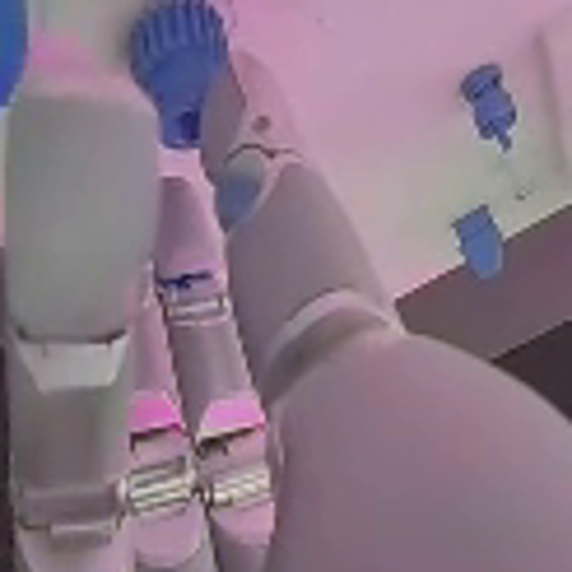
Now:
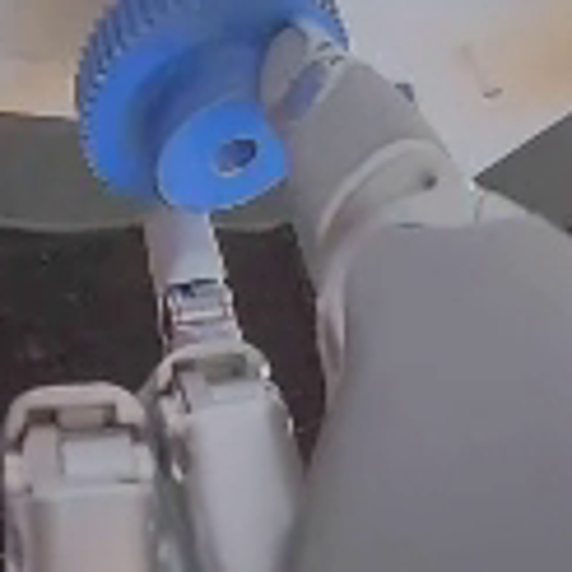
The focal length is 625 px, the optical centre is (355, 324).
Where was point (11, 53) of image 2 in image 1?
out of view
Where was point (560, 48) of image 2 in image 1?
[424, 212]
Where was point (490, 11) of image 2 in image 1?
[346, 164]
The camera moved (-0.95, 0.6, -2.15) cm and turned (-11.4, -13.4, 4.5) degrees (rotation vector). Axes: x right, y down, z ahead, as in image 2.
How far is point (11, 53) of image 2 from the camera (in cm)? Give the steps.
In image 1: out of view, so can't triangulate
Depth by eye ~ 13.3 cm
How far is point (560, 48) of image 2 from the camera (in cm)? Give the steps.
In image 1: (424, 212)
Lens distortion: too large to triangulate
Depth by eye ~ 26.1 cm
